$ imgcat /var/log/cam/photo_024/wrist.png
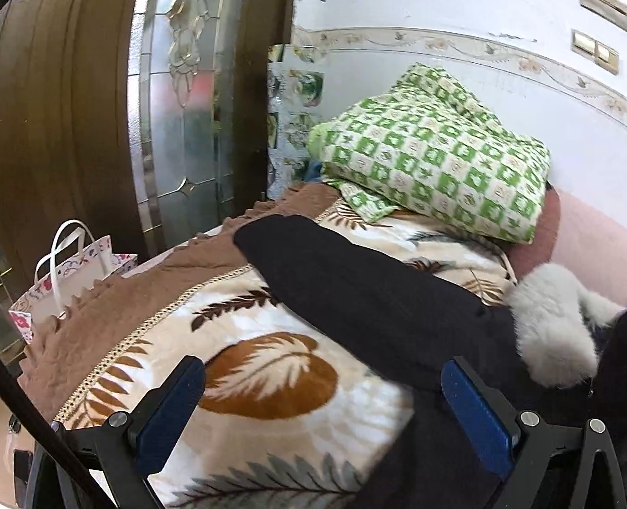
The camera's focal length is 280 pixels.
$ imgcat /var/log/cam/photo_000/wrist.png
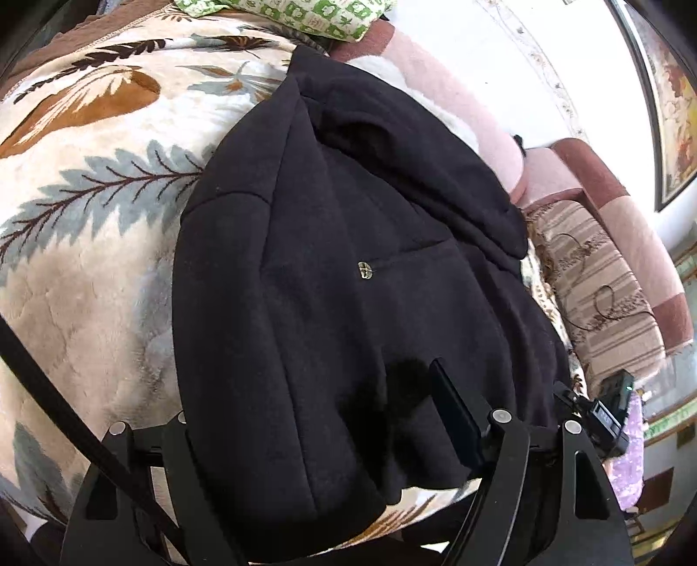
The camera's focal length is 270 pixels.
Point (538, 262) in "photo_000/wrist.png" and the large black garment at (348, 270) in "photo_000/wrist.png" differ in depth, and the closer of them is the large black garment at (348, 270) in "photo_000/wrist.png".
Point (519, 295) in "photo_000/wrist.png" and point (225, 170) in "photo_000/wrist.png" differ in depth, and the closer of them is point (225, 170) in "photo_000/wrist.png".
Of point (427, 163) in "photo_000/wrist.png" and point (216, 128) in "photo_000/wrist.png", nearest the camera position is point (216, 128) in "photo_000/wrist.png".
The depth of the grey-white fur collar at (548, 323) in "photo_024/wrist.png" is 278 millimetres.
